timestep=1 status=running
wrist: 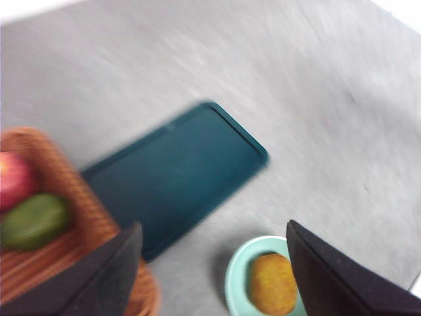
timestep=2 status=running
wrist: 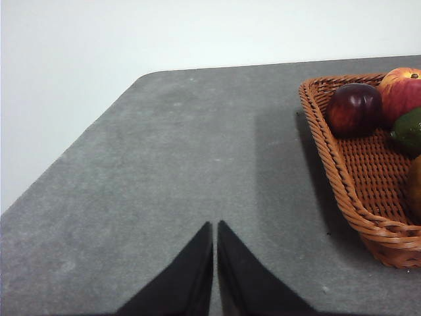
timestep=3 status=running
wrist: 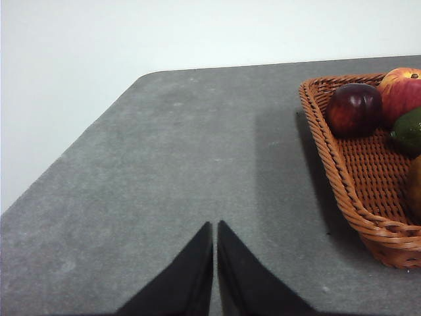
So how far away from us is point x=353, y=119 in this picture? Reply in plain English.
It's roughly 13.5 inches from the lens.
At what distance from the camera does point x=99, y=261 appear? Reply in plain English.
Its depth is about 10.3 inches.
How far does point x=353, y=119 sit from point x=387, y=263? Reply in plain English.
Roughly 6.8 inches in a straight line.
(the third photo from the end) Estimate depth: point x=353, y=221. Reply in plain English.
It's 18.0 inches away.
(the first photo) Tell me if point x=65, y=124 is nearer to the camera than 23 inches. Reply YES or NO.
YES.
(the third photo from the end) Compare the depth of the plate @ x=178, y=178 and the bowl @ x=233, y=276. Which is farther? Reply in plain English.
Probably the plate.
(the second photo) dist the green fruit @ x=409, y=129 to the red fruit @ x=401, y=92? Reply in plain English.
Around 2.2 inches, point to point.
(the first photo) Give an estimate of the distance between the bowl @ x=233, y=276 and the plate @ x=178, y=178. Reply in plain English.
6.2 inches
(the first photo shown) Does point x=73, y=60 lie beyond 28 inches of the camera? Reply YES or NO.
NO.
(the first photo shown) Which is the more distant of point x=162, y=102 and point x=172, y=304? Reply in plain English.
Looks like point x=162, y=102.
